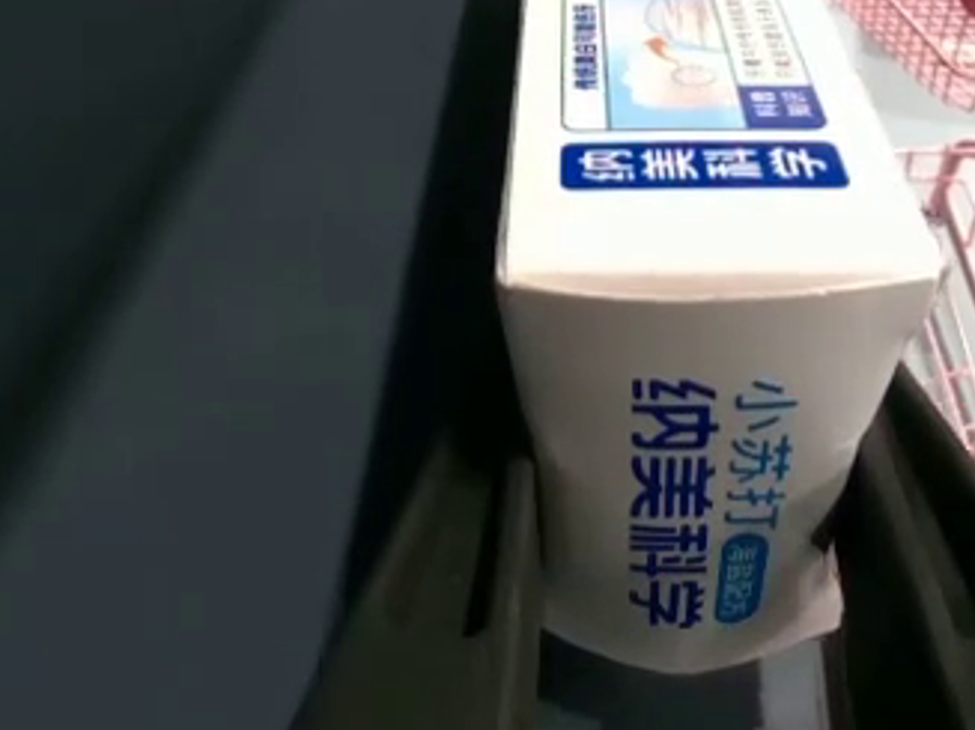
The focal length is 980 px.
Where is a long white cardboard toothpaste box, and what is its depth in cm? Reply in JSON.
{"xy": [717, 257], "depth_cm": 8.4}
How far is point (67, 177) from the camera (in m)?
0.22
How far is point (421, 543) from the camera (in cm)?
8.8
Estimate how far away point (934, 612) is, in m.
0.08
